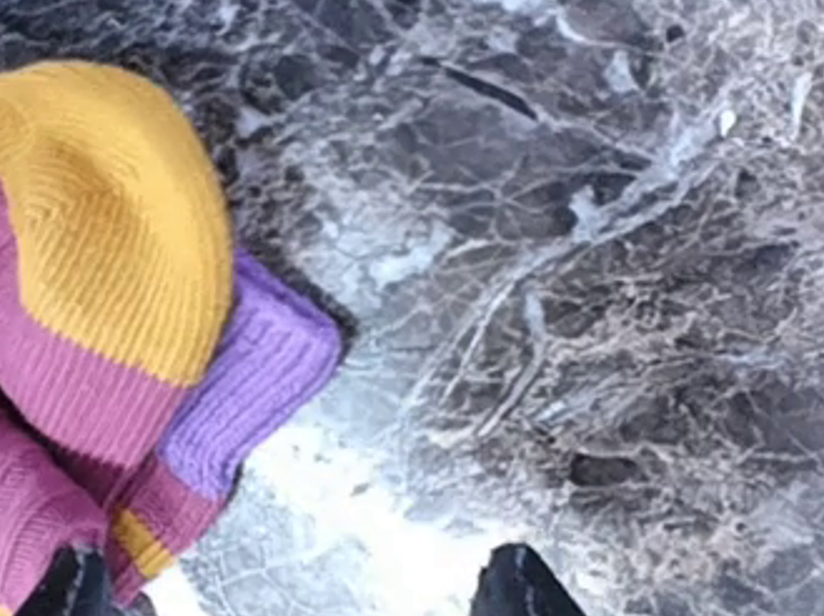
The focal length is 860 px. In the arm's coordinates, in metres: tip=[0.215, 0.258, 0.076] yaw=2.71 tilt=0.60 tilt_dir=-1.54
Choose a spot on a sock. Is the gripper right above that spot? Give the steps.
Sock: at (276, 359)
Where the gripper would land: (417, 395)
Gap right in the picture ≈ -0.023 m
Gap up in the picture ≈ 0.007 m
Picture right, in the arm's axes = (cos(yaw), sin(yaw)) = (cos(2.71), sin(2.71)) = (-0.908, 0.418)
Picture up, in the arm's axes = (-sin(yaw), cos(yaw)) = (-0.418, -0.908)
Move = gap right × picture right + gap up × picture up = -0.023 × (-0.908, 0.418) + 0.007 × (-0.418, -0.908) = (0.018, -0.016) m
Target = tip + move = (0.215, 0.258) + (0.018, -0.016) = (0.233, 0.242) m
Length of the move = √(0.018² + (-0.016)²) = 0.024 m
Lined up (within 0.02 m)? 0.024 ≥ 0.02, so no
